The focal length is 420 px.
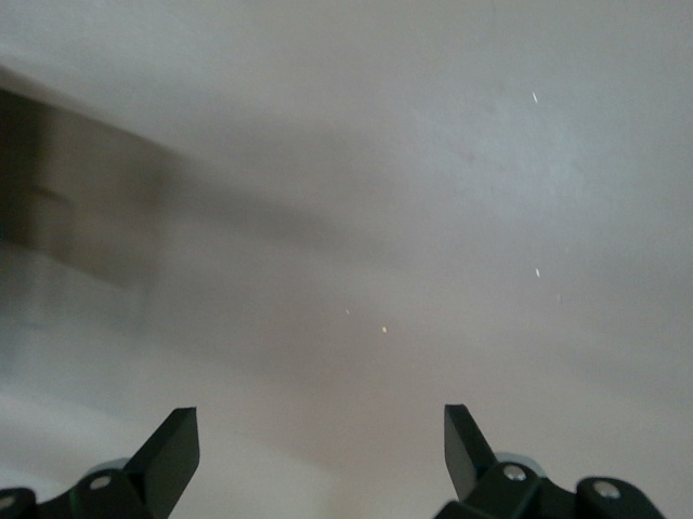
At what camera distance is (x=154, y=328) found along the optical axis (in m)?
0.497

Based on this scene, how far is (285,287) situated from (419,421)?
0.744ft

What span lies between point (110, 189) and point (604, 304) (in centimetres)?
54.5

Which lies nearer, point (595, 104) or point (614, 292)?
point (595, 104)

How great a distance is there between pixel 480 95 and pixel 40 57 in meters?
0.441

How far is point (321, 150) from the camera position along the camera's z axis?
42.4 centimetres

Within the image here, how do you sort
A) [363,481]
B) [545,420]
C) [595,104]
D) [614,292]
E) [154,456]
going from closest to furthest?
[154,456] → [595,104] → [614,292] → [545,420] → [363,481]

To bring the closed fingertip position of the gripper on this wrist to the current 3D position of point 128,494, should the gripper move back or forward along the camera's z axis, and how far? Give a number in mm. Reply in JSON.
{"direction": "back", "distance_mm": 65}

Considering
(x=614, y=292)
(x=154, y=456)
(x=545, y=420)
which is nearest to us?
(x=154, y=456)

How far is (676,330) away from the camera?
1.446ft

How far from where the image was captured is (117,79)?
42.2cm

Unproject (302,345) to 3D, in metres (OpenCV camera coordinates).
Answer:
(-0.054, 0.098, 0.486)

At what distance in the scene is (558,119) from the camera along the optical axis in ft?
1.298

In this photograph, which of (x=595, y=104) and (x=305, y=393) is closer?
(x=595, y=104)

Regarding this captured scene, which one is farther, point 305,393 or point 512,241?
point 305,393

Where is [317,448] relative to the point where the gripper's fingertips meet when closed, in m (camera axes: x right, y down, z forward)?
(-0.029, 0.175, 0.359)

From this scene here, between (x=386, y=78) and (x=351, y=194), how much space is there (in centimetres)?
11.6

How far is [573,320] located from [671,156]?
0.185m

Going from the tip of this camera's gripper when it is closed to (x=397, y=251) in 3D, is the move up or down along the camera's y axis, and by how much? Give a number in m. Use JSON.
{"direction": "up", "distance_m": 0.070}

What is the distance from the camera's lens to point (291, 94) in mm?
411

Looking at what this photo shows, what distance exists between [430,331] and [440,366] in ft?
0.146

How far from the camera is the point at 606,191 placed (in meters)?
0.409

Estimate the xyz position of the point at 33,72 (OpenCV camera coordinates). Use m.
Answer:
(-0.325, -0.194, 0.427)

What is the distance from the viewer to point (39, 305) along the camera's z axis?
0.504 m

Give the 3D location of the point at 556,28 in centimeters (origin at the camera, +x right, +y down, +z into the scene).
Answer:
(18.7, -21.1, 37.5)

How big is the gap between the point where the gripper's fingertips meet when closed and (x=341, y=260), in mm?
296

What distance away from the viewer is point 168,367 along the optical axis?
0.510 m
